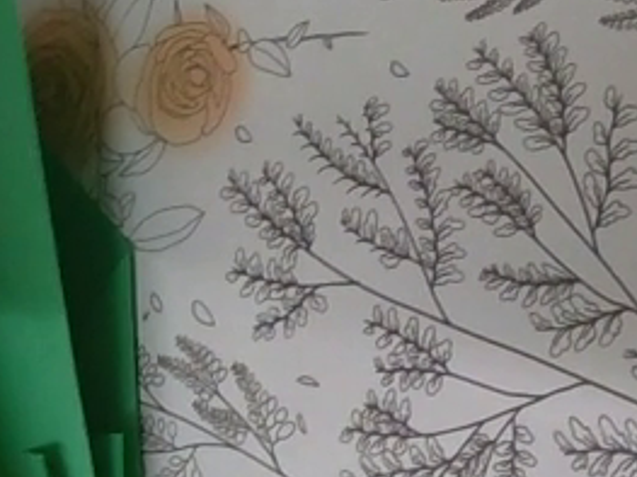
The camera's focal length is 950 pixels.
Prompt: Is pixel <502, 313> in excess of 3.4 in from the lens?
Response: Yes

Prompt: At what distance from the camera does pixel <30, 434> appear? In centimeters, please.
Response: 20.9

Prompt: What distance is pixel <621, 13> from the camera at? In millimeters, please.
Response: 147

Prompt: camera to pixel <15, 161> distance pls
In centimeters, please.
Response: 20.2

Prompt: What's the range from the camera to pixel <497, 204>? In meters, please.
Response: 0.159

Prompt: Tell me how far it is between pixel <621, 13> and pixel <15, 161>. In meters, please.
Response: 0.123

